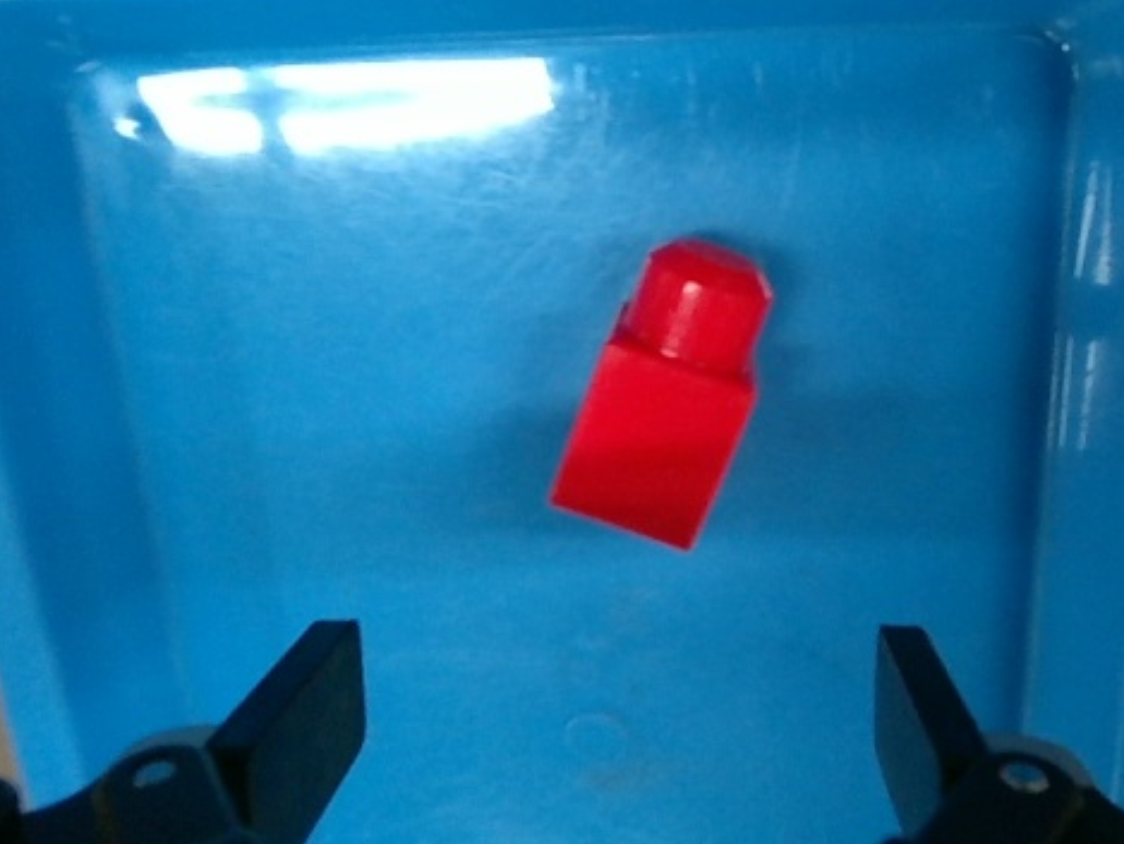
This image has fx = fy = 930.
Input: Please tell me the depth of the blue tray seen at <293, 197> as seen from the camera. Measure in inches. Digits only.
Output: 8.0
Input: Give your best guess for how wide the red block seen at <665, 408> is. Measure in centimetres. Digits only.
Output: 3.1
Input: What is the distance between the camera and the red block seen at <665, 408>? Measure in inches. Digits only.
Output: 7.1
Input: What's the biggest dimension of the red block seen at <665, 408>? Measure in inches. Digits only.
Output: 2.4
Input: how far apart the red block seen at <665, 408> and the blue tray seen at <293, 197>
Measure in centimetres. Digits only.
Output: 9.6
